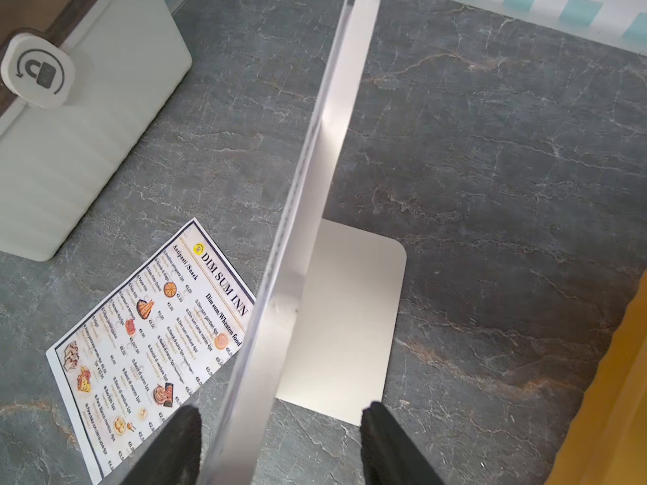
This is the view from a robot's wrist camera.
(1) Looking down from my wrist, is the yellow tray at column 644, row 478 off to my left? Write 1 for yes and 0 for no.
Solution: 0
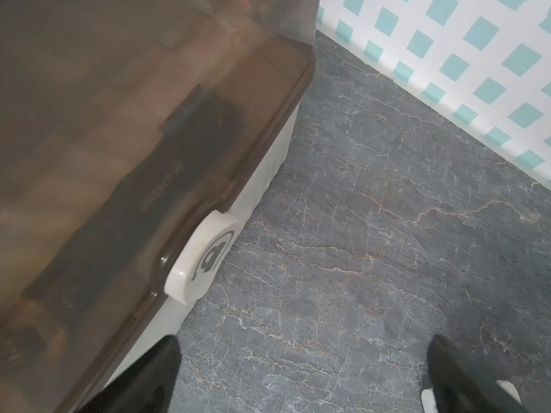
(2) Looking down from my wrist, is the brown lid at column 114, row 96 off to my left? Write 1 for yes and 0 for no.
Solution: 1
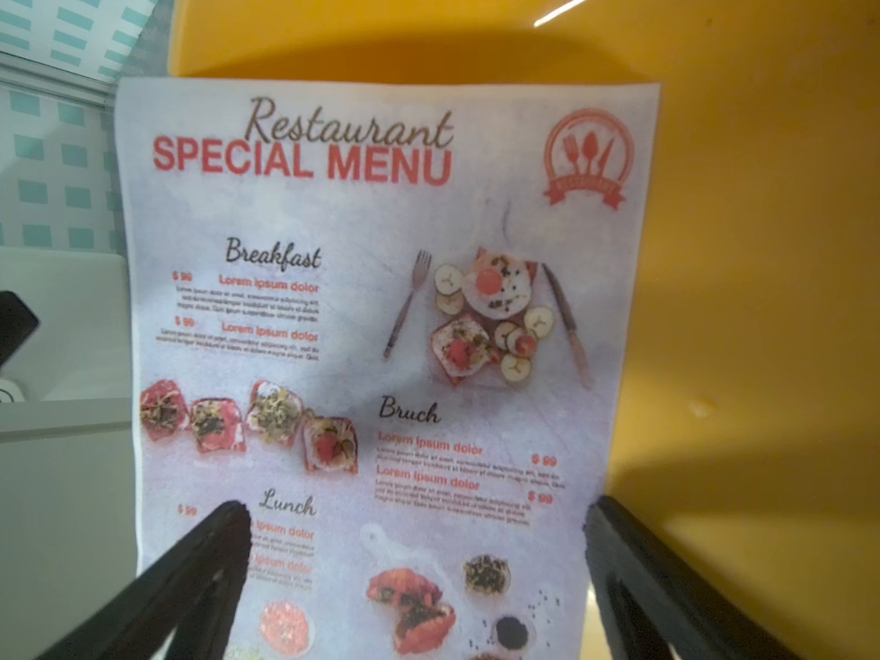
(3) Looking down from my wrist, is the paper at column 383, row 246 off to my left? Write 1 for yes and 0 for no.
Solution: 1
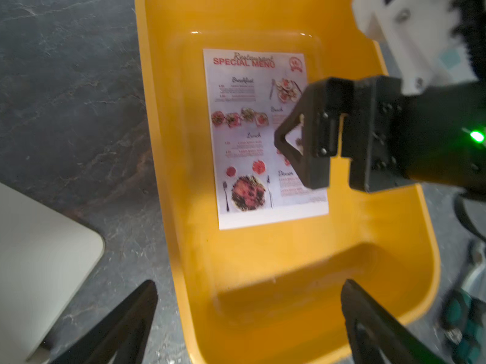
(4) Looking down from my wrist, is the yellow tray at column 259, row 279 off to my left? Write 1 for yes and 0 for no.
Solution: 0
